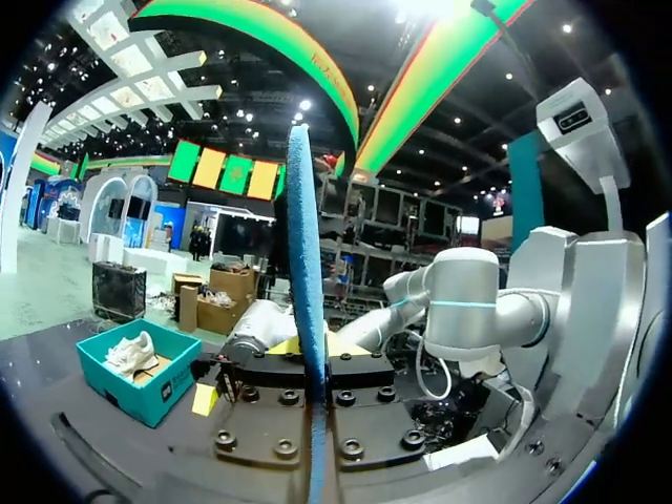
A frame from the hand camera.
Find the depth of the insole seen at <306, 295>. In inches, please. 3.1 in
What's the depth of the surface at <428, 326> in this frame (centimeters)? 32.0 cm
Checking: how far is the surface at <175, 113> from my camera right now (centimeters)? 446.1 cm
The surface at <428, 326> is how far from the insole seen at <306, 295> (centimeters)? 31.3 cm
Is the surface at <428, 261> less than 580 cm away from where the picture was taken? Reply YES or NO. YES
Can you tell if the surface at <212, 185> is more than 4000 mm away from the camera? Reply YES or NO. YES
